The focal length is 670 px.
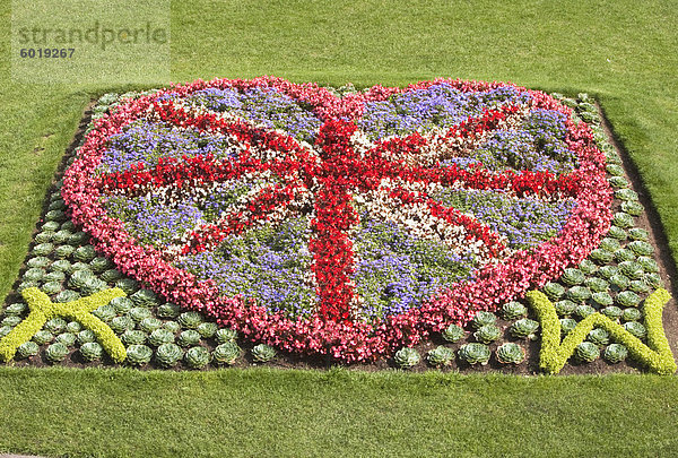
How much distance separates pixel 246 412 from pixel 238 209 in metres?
3.73

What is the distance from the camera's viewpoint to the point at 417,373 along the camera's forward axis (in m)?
9.12

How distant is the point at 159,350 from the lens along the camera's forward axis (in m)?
9.24

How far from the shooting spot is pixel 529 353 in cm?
945

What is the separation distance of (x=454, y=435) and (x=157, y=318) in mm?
4554

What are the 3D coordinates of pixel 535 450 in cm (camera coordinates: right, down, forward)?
(240, 271, 825)

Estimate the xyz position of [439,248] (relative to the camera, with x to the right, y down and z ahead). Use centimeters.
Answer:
(155, 30, 1048)

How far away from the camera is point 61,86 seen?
15531mm

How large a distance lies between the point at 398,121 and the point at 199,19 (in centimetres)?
784

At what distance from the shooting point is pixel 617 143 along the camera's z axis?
13.6 metres

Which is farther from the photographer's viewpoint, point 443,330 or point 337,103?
point 337,103

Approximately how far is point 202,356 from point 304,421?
169 cm

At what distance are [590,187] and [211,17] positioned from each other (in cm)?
1121

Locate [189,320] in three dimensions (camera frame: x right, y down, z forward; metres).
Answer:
(-2.15, 1.31, 9.68)

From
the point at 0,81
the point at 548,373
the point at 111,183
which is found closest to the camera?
the point at 548,373

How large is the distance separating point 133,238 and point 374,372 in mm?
4533

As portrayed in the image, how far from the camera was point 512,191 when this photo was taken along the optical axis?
11.6 meters

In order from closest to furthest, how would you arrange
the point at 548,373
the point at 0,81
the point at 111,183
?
the point at 548,373 → the point at 111,183 → the point at 0,81

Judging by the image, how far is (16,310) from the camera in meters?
9.94

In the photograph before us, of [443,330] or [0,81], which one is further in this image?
[0,81]

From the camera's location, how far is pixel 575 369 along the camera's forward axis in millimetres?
9281

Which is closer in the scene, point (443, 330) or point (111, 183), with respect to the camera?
point (443, 330)

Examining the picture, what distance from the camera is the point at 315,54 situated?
1672 cm
